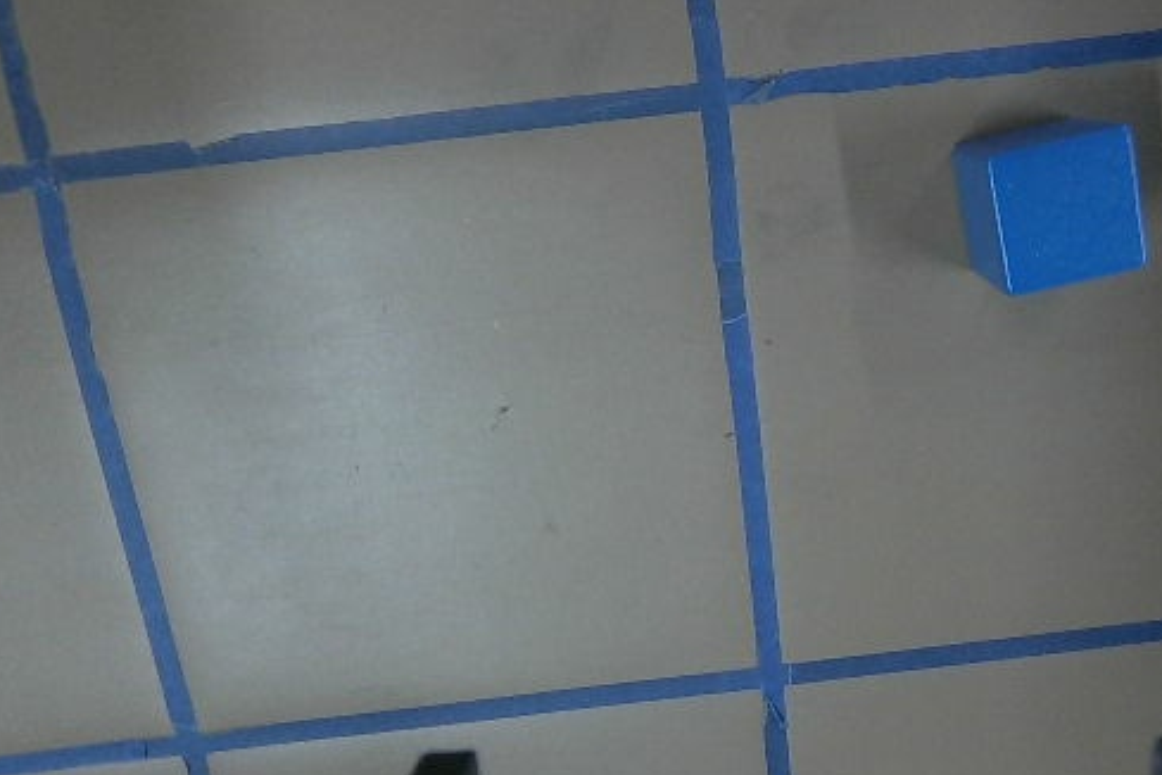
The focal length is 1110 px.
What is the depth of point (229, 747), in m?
0.464
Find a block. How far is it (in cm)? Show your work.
Pixel: (1051, 215)
Opposite edges: (963, 220), (1136, 191)
Size in pixels = sqrt((1136 - 963)^2 + (220 - 191)^2) = 175 px
Physical size ≈ 6.1 cm
Distance = focal length * physical size / size in pixels = 1110 * 6.1 / 175 = 38.7 cm
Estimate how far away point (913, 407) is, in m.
0.438
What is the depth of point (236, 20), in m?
0.389
